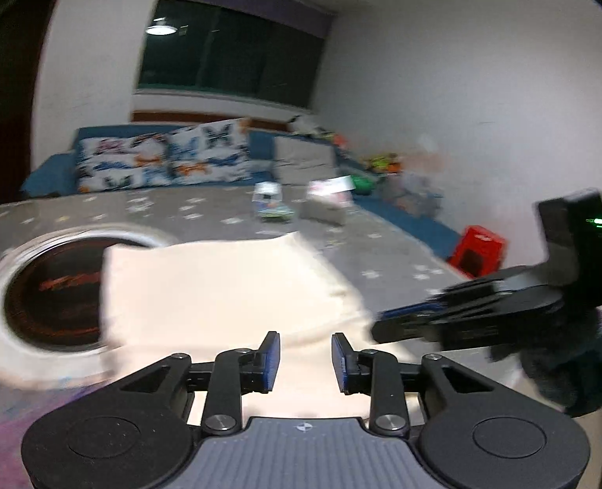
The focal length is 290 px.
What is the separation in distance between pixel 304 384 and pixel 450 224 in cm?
223.1

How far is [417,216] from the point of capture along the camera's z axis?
2084mm

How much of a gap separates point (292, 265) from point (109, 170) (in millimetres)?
1673

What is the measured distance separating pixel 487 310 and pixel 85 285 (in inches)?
15.09

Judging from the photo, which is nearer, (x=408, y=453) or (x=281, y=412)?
(x=408, y=453)

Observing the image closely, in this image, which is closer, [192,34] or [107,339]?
[107,339]

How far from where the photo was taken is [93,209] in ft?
1.464

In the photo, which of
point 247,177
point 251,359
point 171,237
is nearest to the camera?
point 251,359

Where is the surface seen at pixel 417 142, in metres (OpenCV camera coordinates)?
(0.987, -0.887, 2.244)

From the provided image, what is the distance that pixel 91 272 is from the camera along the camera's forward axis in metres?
0.294

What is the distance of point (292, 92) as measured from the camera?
3.085 metres

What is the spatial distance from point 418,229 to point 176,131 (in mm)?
1792

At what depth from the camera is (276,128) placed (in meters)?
2.661

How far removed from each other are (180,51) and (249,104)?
3.067 ft

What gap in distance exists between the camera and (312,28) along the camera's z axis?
273.5cm

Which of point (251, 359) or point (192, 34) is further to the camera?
point (192, 34)

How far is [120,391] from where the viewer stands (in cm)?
6.0

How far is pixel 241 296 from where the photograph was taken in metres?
0.310

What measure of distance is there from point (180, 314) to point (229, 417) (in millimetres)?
228

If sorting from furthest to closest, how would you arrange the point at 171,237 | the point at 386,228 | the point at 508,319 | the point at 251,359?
the point at 386,228 > the point at 171,237 > the point at 508,319 > the point at 251,359

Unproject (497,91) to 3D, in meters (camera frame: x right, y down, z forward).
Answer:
(1.460, -1.193, 1.598)

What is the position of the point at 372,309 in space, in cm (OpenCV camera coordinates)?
(8.7, 7.9, 34.5)

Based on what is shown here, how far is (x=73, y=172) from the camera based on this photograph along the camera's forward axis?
50.67 inches
